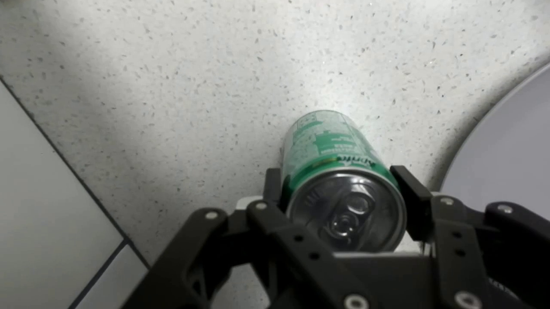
depth from camera for the spot at (214, 49)
Give it in cm.
Answer:
21.5 cm from the camera.
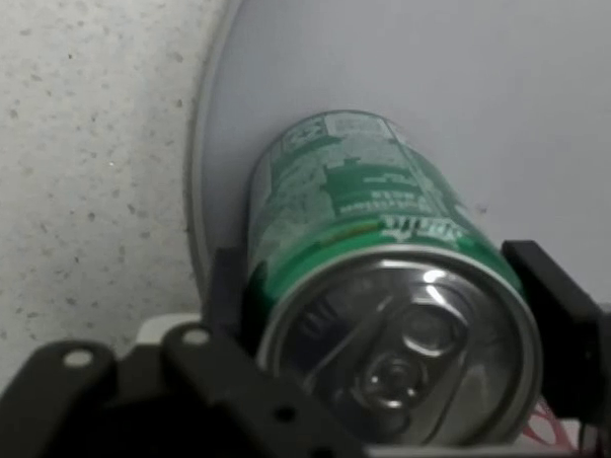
depth from camera for the spot at (39, 386)
Give it in cm.
Answer:
10.5 cm from the camera.
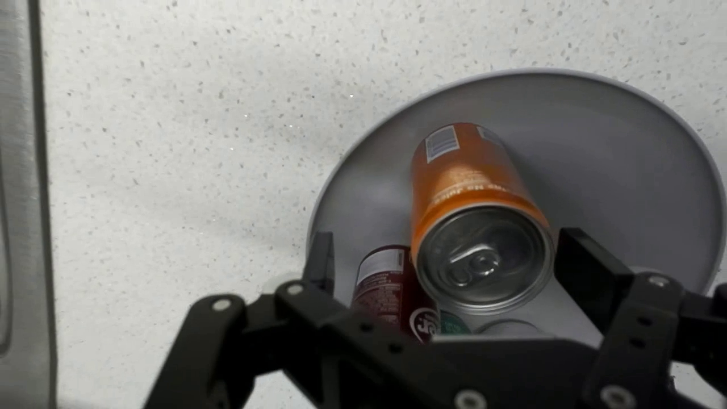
depth from camera for the spot at (16, 197)
Give it in cm.
Answer:
29.0 cm from the camera.
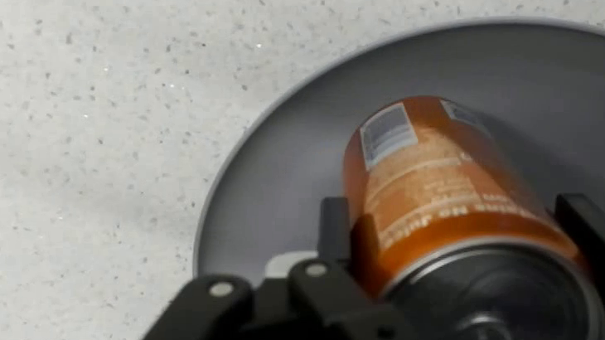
depth from camera for the spot at (60, 280)
Give it in cm.
Answer:
31.7 cm from the camera.
